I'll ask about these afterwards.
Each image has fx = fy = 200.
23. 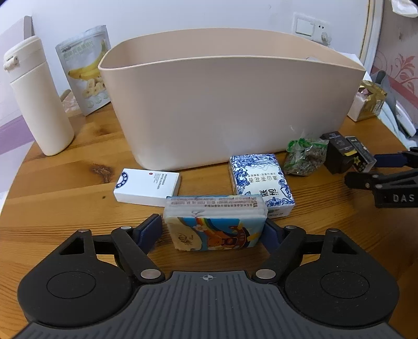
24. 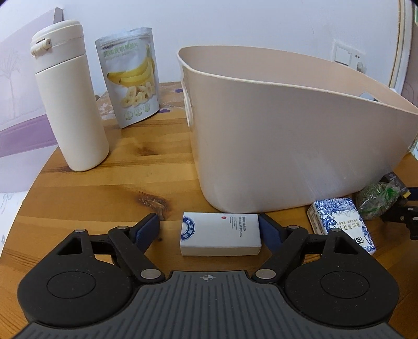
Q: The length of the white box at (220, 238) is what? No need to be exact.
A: 6 centimetres
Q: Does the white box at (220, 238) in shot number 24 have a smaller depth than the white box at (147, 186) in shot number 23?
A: yes
